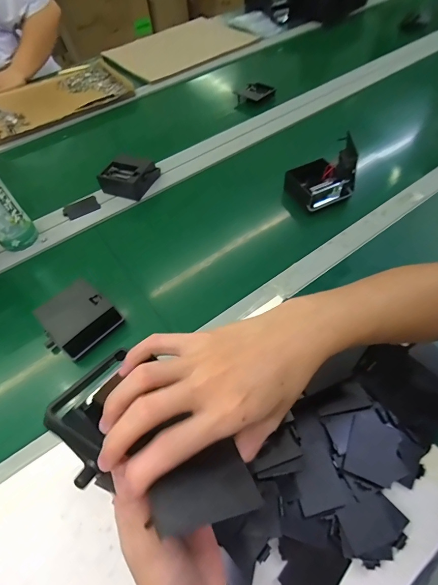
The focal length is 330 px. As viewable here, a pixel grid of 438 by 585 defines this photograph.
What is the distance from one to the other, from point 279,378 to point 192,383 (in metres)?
0.058

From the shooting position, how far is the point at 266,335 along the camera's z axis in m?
0.232

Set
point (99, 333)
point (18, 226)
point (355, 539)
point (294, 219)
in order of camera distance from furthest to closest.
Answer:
point (294, 219), point (18, 226), point (99, 333), point (355, 539)

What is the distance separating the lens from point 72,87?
3.161 feet

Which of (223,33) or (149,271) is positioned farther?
(223,33)

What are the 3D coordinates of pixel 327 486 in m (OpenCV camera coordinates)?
(0.111, 0.198, 0.338)

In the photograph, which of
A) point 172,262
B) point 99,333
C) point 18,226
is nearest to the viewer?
point 99,333

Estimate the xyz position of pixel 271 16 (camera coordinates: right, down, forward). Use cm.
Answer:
(18.7, -99.0, 118.4)

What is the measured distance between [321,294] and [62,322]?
1.142 feet

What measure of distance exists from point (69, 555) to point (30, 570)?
0.038 meters

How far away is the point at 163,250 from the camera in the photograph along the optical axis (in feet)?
3.401

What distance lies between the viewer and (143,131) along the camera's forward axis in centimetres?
101.1

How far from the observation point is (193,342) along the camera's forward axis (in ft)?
0.780

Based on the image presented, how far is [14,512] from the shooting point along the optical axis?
359mm

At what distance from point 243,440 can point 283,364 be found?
0.227 feet

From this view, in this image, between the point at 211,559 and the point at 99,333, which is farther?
the point at 99,333

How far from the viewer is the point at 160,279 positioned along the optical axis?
1083 millimetres

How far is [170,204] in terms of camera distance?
3.072ft

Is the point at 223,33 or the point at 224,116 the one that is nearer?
the point at 224,116

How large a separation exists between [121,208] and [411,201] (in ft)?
1.778

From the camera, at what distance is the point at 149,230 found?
0.987 metres

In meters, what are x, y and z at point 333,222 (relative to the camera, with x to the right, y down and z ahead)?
(0.220, -0.135, 0.634)

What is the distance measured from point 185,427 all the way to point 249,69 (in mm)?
1524
